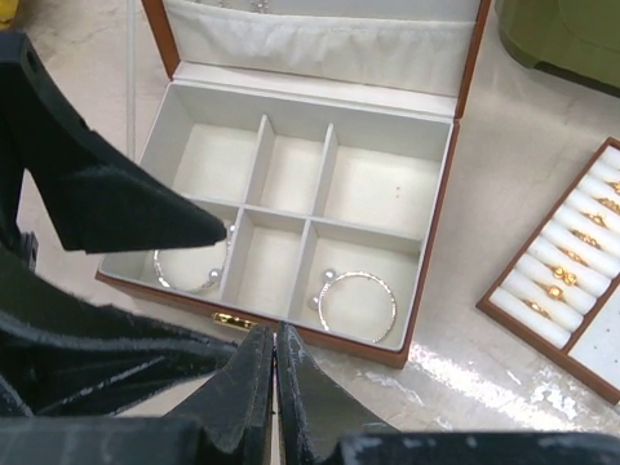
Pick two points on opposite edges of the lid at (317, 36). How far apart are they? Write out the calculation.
Real size ≈ 23.1 cm
Opposite edges: (155, 36), (481, 36)
Size in pixels = 481 - 155 = 326 px
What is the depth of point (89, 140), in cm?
20.0
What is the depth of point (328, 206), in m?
0.41
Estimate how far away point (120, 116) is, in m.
0.48
